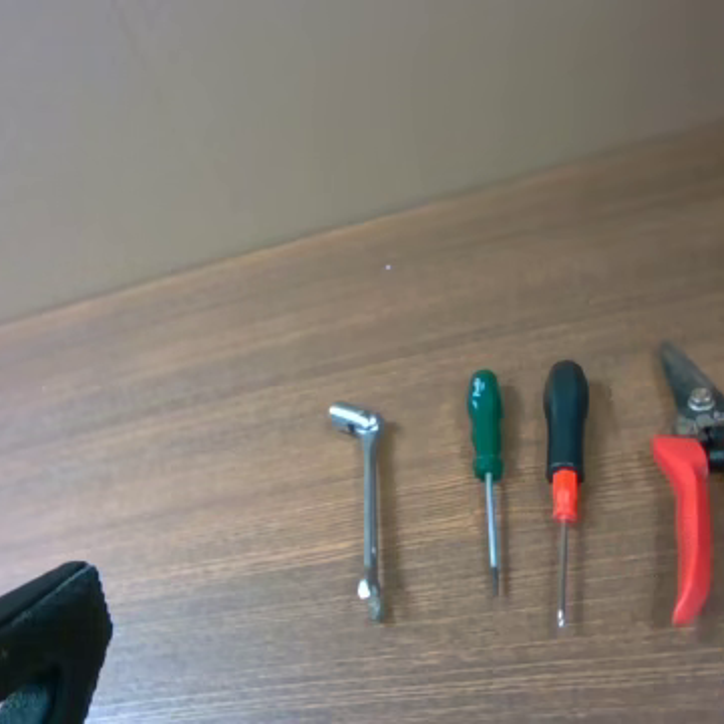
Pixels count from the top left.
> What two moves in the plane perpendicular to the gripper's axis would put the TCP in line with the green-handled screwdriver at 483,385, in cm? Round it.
right: 3 centimeters, down: 9 centimeters
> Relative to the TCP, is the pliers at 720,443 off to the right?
yes
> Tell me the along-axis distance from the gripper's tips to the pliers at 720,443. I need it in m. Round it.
around 0.18 meters
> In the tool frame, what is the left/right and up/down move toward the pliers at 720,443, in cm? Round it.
right: 13 centimeters, down: 8 centimeters
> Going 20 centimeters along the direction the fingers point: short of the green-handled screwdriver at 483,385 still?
yes
